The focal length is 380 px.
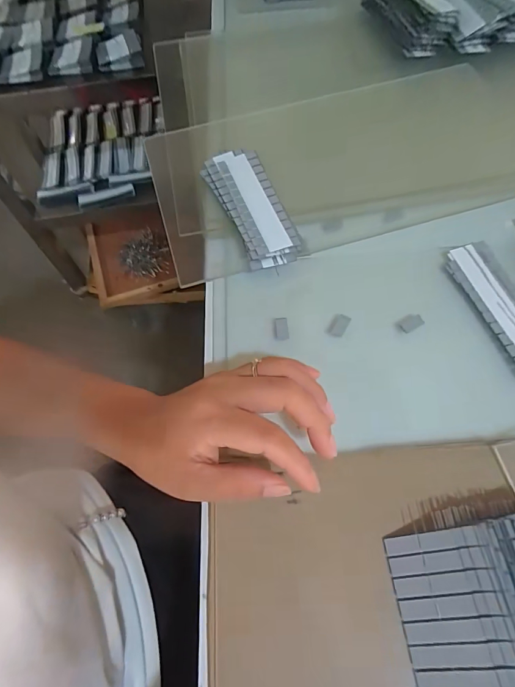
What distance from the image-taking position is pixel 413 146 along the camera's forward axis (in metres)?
0.55

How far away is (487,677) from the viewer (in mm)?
190

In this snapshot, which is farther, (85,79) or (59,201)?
(59,201)

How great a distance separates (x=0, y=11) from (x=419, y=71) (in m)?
0.86

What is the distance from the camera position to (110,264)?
3.655 feet

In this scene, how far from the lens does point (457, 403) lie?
0.918ft

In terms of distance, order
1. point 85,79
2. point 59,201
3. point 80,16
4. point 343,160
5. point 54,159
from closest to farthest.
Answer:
point 343,160 → point 85,79 → point 80,16 → point 59,201 → point 54,159

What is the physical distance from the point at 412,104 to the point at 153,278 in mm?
780

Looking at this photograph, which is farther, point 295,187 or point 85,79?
point 85,79

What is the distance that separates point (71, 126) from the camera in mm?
1110

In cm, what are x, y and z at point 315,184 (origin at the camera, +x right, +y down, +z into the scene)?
(9.1, -24.9, 59.7)

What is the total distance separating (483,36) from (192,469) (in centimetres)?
56.5

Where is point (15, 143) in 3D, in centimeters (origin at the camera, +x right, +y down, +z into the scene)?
(-63.6, -52.5, 100.3)

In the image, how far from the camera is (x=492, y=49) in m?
0.45

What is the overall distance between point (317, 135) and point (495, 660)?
55.0cm

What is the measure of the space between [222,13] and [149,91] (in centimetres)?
18.7

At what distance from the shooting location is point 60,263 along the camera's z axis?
42.70 inches

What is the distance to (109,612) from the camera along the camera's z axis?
0.30 meters

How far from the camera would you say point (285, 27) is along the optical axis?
0.57 metres

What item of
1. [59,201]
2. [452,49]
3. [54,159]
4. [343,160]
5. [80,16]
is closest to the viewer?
[452,49]

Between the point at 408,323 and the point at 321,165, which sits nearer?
the point at 408,323

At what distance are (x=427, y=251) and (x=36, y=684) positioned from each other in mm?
403

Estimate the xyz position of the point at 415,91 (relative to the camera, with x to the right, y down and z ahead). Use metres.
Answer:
(0.194, -0.310, 0.467)
